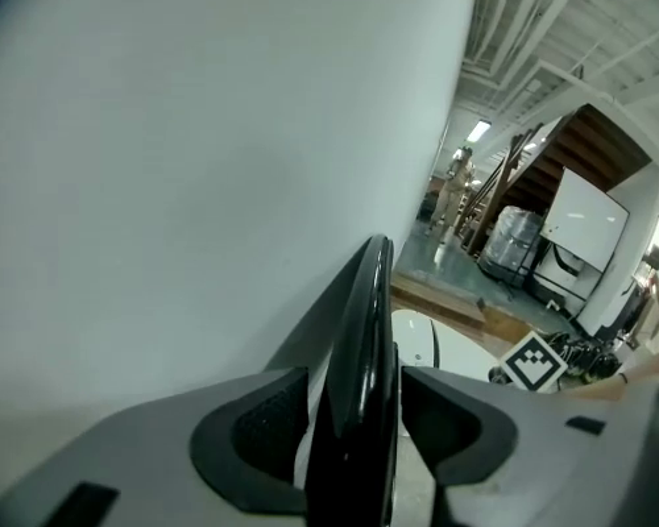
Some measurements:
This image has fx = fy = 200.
**Question:** ok so point (x=456, y=312) and point (x=458, y=249), which one is further away from the camera in this shot
**Answer:** point (x=458, y=249)

**Question:** Do you think point (x=401, y=345) or point (x=224, y=177) is closer to the camera?
**Answer:** point (x=224, y=177)

**Question:** Looking at this photo, is point (x=431, y=328) farther from the camera than point (x=519, y=378)? (Y/N)
**Answer:** Y

